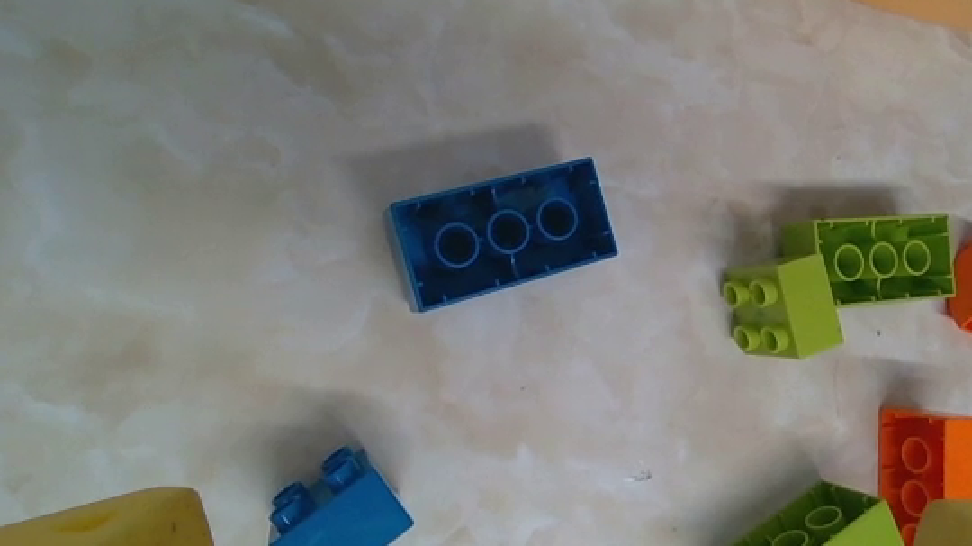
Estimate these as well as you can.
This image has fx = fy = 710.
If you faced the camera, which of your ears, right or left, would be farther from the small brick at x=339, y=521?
left
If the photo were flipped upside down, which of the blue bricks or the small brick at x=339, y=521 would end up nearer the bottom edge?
the blue bricks
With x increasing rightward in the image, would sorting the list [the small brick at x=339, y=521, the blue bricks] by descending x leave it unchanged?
no
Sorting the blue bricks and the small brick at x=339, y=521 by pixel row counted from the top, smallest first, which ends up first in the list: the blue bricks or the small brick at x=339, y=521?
the blue bricks
